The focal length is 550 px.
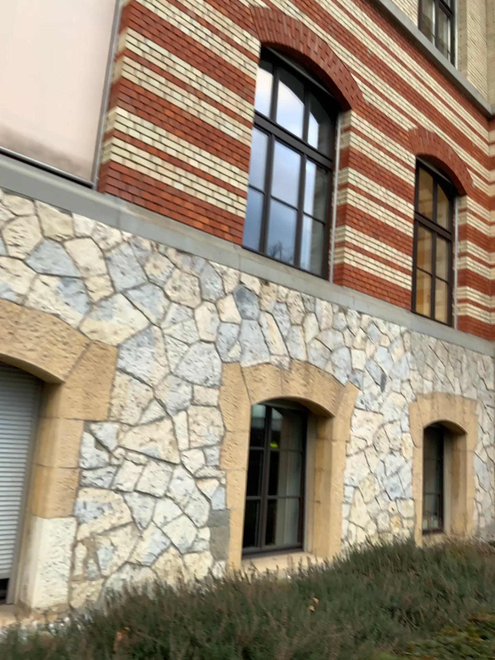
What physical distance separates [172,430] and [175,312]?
102 centimetres

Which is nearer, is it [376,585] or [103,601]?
[103,601]

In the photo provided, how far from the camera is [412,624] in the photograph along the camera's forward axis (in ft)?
10.7

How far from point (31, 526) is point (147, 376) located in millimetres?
1395

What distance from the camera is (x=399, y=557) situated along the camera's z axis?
4535mm

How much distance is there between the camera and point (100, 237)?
4.38 m

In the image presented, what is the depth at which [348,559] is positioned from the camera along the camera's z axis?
14.3 ft

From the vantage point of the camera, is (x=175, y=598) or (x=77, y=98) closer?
(x=175, y=598)

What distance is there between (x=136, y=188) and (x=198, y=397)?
1911mm

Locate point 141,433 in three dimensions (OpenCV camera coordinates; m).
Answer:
(-0.86, 0.90, 4.53)

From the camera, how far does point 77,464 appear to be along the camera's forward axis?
4.11 m

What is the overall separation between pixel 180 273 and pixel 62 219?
3.78 ft

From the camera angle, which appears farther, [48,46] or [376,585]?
[48,46]

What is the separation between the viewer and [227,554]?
4887mm

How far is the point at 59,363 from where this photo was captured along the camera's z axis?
4.07 m

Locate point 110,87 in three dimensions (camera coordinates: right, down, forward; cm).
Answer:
(-118, -205, 480)

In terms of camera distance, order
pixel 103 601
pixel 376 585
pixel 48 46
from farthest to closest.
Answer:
pixel 48 46 > pixel 376 585 > pixel 103 601

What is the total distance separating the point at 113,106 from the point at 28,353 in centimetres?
230

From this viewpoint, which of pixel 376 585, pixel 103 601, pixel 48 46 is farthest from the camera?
pixel 48 46

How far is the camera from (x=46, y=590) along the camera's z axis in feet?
12.6

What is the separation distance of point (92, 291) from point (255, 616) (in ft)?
8.50

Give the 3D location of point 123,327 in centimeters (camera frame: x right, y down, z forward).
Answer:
(-100, 4, 451)

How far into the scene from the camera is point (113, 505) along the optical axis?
14.1 feet
